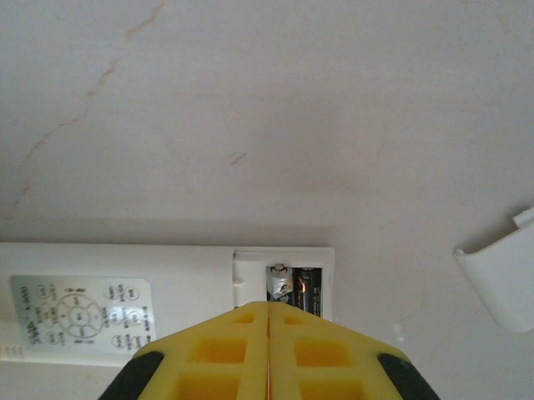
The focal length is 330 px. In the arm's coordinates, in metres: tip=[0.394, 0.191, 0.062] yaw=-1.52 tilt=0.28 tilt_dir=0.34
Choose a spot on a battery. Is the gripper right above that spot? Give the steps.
Battery: pixel (304, 290)
Where the gripper would land: (276, 273)
Error right in the picture ≈ 0.011 m
Error up in the picture ≈ -0.008 m
Picture right, in the arm's axes = (cos(yaw), sin(yaw)) = (cos(-1.52), sin(-1.52)) = (0.051, -0.999)
Picture up, in the arm's axes = (-sin(yaw), cos(yaw)) = (0.999, 0.051)
Move = error right · picture right + error up · picture up = 0.011 · (0.051, -0.999) + (-0.008) · (0.999, 0.051) = (-0.007, -0.011) m
New position = tip + move = (0.394, 0.191) + (-0.007, -0.011) = (0.387, 0.180) m
Distance to move = √((-0.007)² + (-0.011)²) = 0.013 m
Lined up (within 0.02 m)? 0.013 < 0.02, so yes
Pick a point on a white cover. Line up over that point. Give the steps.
White cover: pixel (501, 284)
Where the gripper would land: (276, 273)
Error right in the picture ≈ 0.087 m
Error up in the picture ≈ -0.006 m
Picture right, in the arm's axes = (cos(yaw), sin(yaw)) = (cos(-1.52), sin(-1.52)) = (0.051, -0.999)
Picture up, in the arm's axes = (-sin(yaw), cos(yaw)) = (0.999, 0.051)
Move = error right · picture right + error up · picture up = 0.087 · (0.051, -0.999) + (-0.006) · (0.999, 0.051) = (-0.002, -0.087) m
New position = tip + move = (0.394, 0.191) + (-0.002, -0.087) = (0.392, 0.104) m
Distance to move = √((-0.002)² + (-0.087)²) = 0.087 m
Lined up before the move (within 0.02 m)? 0.087 ≥ 0.02, so no
